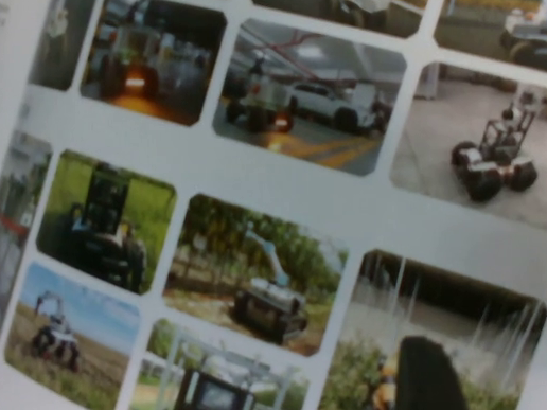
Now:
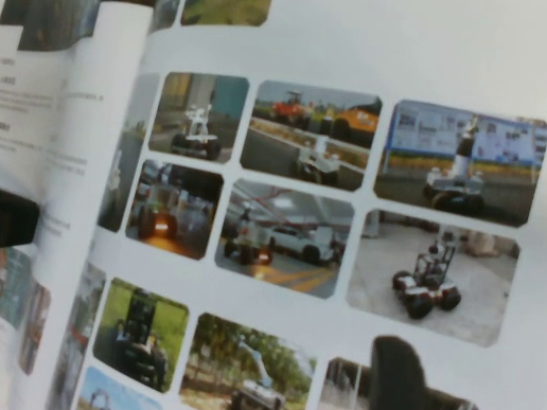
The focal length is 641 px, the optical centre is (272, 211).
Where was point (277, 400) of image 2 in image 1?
[295, 302]
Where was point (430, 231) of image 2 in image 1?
[505, 91]
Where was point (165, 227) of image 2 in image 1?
[141, 83]
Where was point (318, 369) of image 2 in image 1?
[350, 263]
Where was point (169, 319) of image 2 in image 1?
[147, 202]
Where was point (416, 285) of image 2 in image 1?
[481, 159]
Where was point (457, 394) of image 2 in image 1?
[523, 291]
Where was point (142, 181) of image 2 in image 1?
[104, 22]
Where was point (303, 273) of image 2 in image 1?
[335, 144]
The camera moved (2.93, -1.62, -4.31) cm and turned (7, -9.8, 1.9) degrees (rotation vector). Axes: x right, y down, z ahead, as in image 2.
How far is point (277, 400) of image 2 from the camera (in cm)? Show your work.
Match in image 1: (295, 302)
Lens distortion: small
Corrected for the turn = (295, 302) rotated by (-7, 9.8, -1.9) degrees = (413, 384)
Parallax in x = 413 - 277 = 136 px
Pixels from centre = 413 - 272 = 141 px
Depth = (focal length * move right - pixels from centre * move ahead) / parallax = (641 * 2.93 - 141 * (-4.31)) / 136 = (1878.13 - (-607.71)) / 136 = 2485.84 / 136 = 18.3 cm
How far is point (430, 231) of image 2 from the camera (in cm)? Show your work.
Match in image 1: (505, 91)
Lens distortion: small
Corrected for the turn = (505, 91) rotated by (-7, 9.8, -1.9) degrees = (630, 154)
Parallax in x = 630 - 430 = 200 px
Pixels from centre = 630 - 272 = 358 px
Depth = (focal length * move right - pixels from centre * move ahead) / parallax = (641 * 2.93 - 358 * (-4.31)) / 200 = (1878.13 - (-1542.98)) / 200 = 3421.11 / 200 = 17.1 cm
